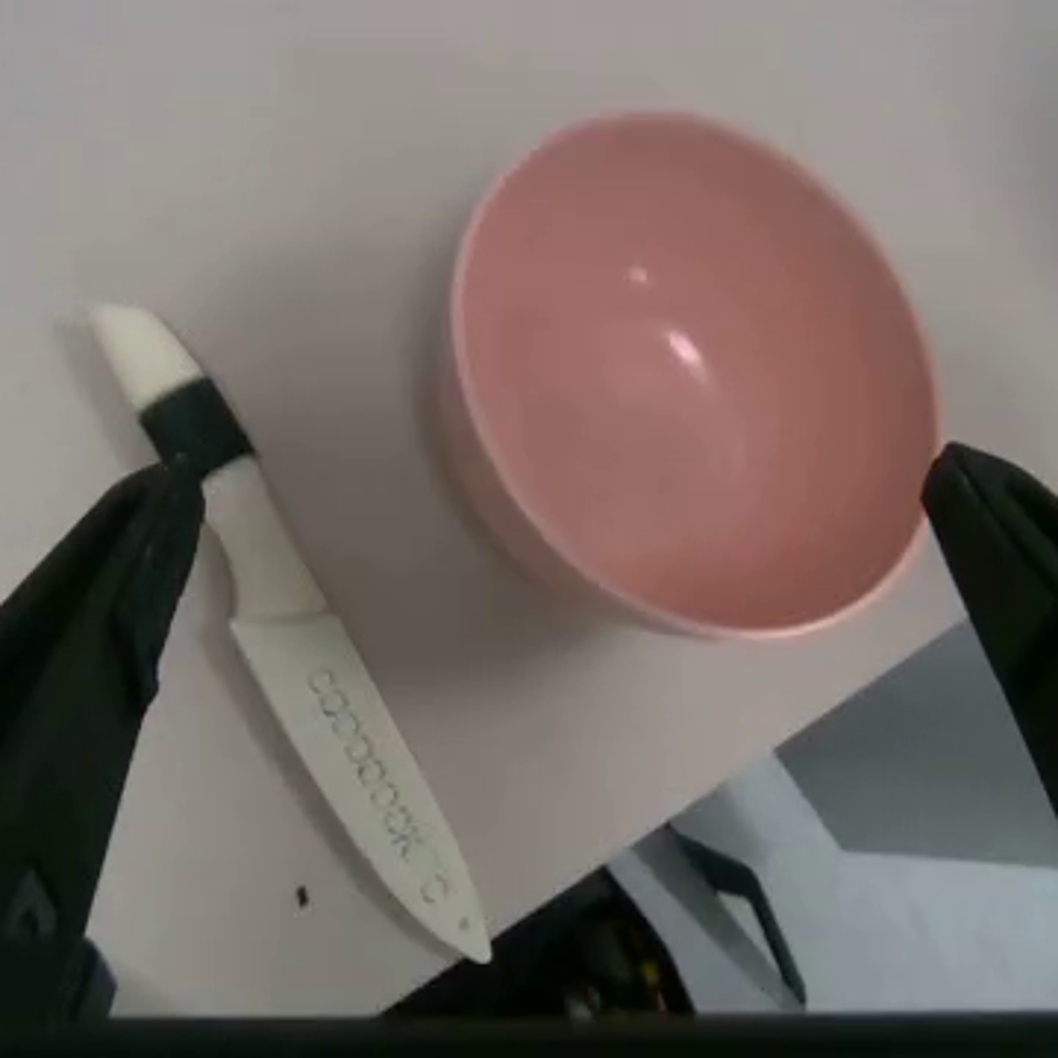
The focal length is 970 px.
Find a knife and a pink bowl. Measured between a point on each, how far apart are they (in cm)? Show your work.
Knife: pixel (286, 630), depth: about 25.9 cm
Pink bowl: pixel (692, 395), depth: about 31.5 cm
Difference across the image: about 14.0 cm
Depth difference = 31.5 - 25.9 = 5.6 cm
Total distance = sqrt(difference across the image^2 + depth difference^2) = sqrt(14.0^2 + 5.6^2) = 15.1 cm
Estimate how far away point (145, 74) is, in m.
0.30
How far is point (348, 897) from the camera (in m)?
0.26
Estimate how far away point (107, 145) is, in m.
0.29
